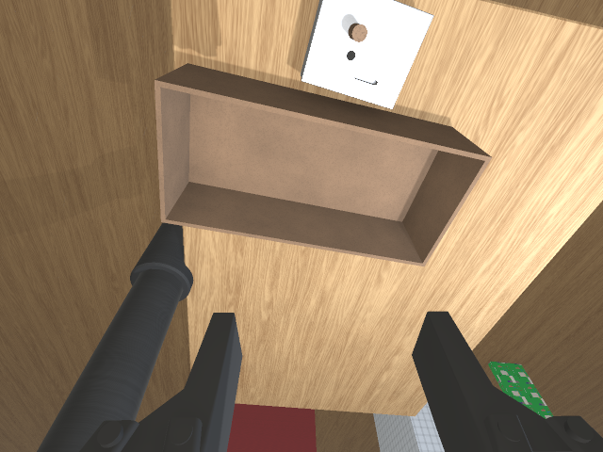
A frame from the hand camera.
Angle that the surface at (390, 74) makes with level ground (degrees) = 0
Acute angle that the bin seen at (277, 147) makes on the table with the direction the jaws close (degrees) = 13
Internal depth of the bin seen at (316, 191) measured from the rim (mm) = 85
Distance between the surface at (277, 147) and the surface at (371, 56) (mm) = 139
